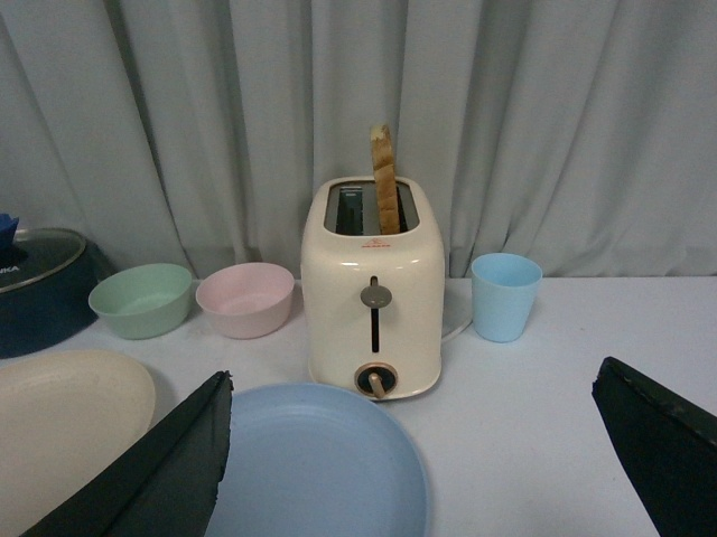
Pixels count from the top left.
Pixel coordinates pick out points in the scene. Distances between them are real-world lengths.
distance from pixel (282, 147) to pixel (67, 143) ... 24.9 cm.
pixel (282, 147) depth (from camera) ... 50.9 cm.
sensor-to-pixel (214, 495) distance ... 9.2 cm.
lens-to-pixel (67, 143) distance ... 51.0 cm.
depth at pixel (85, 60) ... 46.3 cm.
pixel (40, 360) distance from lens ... 46.6 cm.
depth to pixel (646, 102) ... 48.7 cm.
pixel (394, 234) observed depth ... 43.1 cm.
